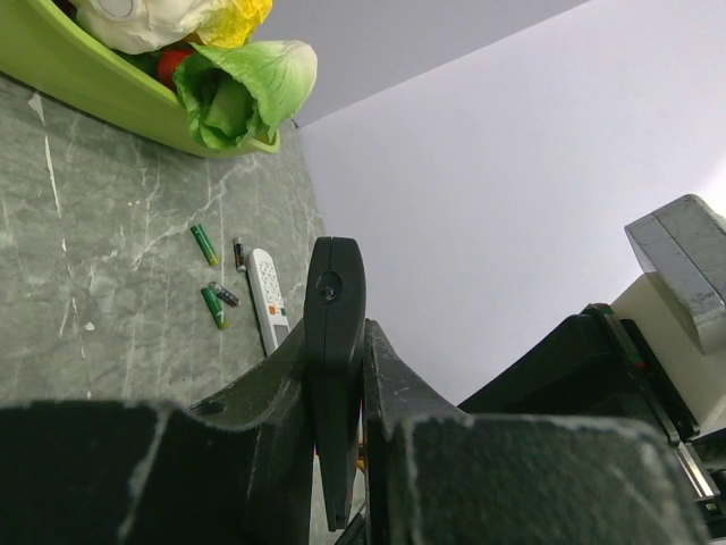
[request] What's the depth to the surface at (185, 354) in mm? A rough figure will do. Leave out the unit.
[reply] 367
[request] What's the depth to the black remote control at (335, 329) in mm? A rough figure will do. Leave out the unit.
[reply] 99
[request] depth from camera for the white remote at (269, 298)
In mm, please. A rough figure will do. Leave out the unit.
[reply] 500
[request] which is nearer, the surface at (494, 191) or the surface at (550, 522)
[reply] surface at (550, 522)
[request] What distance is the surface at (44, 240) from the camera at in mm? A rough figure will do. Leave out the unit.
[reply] 278
